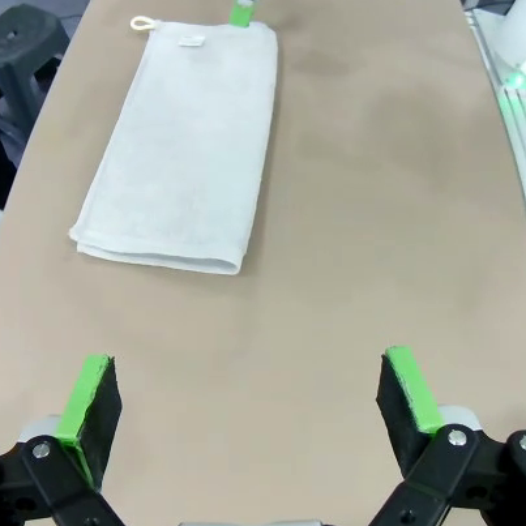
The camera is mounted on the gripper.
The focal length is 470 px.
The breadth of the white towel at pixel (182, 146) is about 17.8 cm.
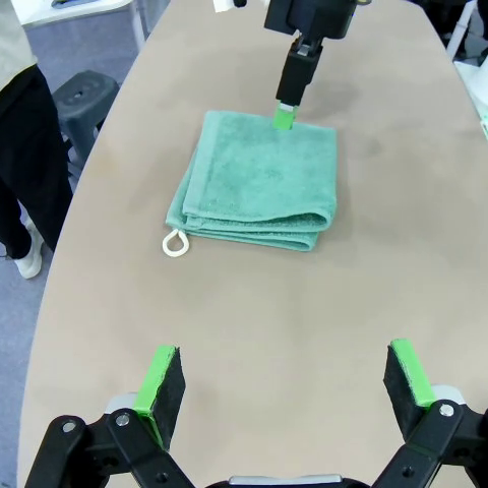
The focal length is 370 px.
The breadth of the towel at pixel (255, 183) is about 17.6 cm.
